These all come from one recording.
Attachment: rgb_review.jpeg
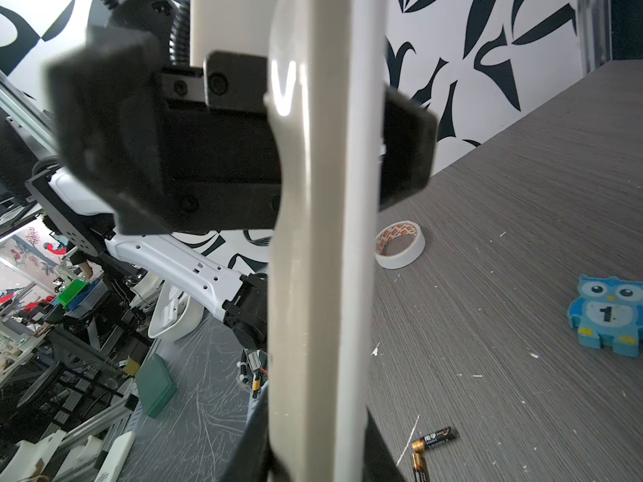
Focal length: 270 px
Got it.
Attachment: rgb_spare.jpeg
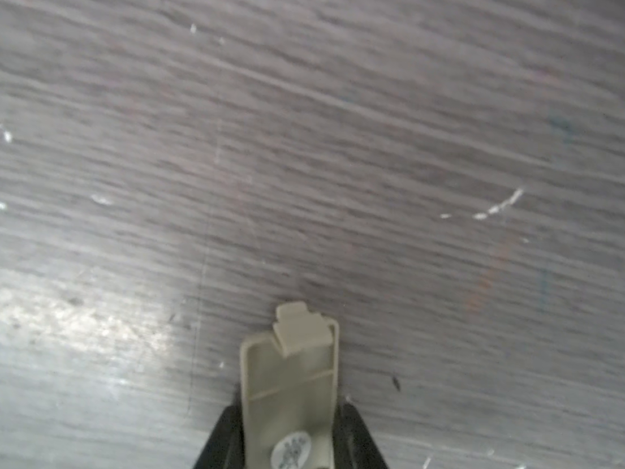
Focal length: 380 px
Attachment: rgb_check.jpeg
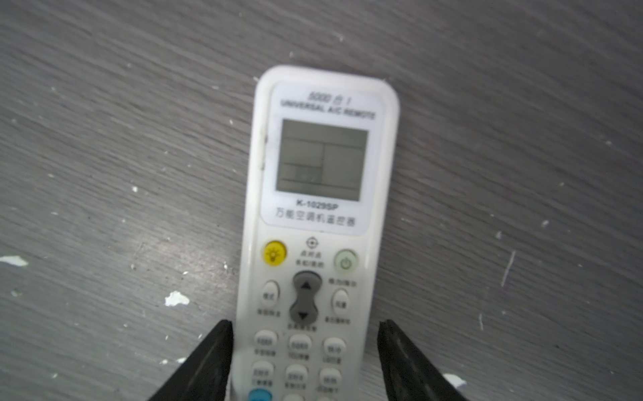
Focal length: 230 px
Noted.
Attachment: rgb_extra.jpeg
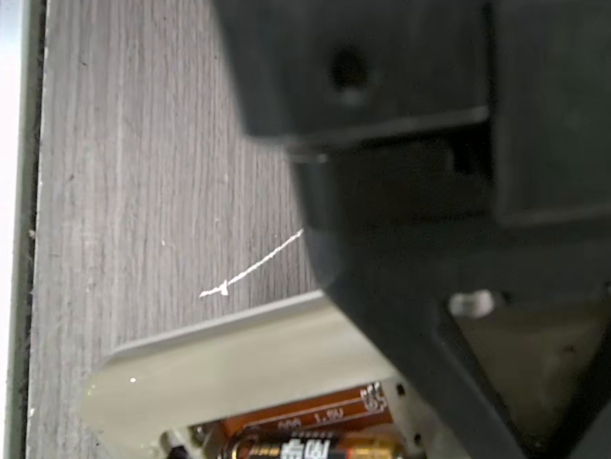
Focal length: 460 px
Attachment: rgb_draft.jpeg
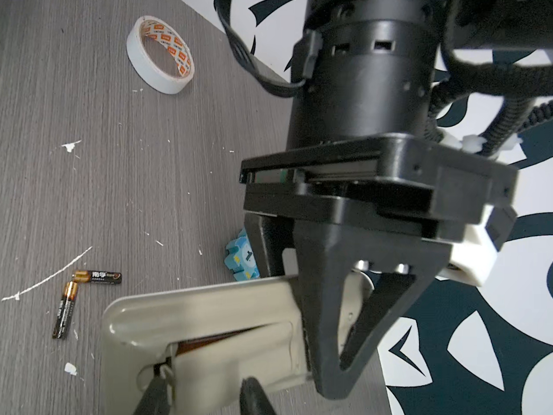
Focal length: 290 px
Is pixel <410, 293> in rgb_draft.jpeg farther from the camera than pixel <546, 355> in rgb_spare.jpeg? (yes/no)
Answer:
yes
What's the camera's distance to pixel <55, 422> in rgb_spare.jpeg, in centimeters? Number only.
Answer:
10
